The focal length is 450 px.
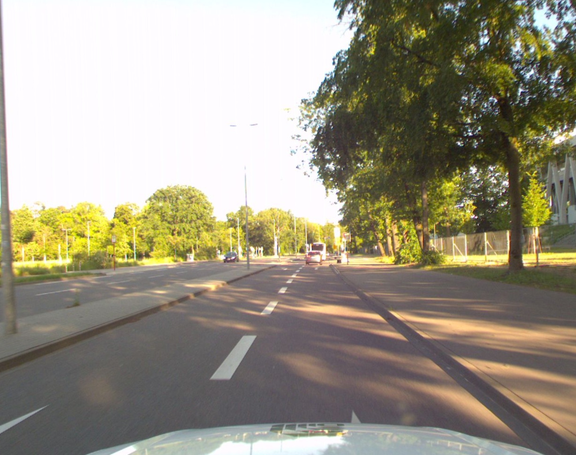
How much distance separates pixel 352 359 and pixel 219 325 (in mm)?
3960

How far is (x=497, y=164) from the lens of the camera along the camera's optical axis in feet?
65.6

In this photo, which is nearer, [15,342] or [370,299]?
[15,342]

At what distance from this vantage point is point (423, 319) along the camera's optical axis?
893cm

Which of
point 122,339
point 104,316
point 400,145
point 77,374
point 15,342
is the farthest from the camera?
point 400,145

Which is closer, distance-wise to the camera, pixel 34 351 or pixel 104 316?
pixel 34 351

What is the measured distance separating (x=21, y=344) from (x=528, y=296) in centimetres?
1104

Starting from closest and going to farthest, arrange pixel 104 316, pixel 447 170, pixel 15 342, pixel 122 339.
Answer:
pixel 15 342 → pixel 122 339 → pixel 104 316 → pixel 447 170

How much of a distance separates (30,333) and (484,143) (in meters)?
17.3

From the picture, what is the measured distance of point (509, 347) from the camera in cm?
611

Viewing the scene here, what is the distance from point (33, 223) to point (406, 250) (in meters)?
31.7

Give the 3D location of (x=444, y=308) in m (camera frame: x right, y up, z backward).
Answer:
(3.58, -1.83, -10.12)

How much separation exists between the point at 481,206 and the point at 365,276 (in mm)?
47325

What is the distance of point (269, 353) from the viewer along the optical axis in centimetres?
681

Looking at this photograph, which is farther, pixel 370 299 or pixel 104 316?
pixel 370 299

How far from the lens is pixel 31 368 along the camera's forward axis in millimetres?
6183

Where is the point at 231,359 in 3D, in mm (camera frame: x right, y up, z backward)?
(-798, -1892, -6503)

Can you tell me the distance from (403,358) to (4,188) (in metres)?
7.46

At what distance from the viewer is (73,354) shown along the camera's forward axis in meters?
6.96

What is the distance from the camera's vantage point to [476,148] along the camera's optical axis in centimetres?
1730

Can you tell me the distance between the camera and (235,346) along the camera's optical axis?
7.32 metres

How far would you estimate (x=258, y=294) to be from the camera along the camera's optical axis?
52.9 ft

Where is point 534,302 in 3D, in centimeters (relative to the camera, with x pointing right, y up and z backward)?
(556, -167, -999)
